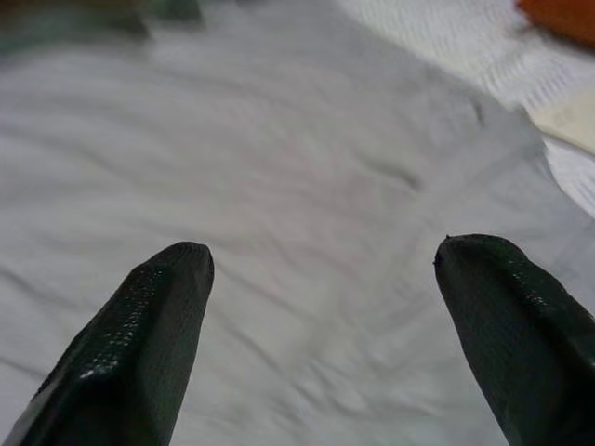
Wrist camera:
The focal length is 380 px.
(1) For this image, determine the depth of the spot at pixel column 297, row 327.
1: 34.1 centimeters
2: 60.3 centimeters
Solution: 1: 34.1 centimeters
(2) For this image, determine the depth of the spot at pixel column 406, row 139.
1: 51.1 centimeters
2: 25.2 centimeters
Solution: 1: 51.1 centimeters
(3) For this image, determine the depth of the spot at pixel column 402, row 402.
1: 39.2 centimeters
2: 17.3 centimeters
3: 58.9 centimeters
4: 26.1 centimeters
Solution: 4: 26.1 centimeters
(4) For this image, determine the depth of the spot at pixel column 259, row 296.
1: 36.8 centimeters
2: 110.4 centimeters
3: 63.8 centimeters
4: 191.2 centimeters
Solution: 1: 36.8 centimeters
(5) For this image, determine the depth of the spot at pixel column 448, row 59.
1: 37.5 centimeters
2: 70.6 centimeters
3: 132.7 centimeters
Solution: 2: 70.6 centimeters
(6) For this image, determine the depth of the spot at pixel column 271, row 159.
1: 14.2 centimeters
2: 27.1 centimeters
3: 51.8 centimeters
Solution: 3: 51.8 centimeters
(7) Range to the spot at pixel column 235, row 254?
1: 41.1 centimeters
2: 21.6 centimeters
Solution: 1: 41.1 centimeters
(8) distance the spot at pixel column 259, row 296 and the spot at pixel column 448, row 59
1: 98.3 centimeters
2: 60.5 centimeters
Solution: 2: 60.5 centimeters
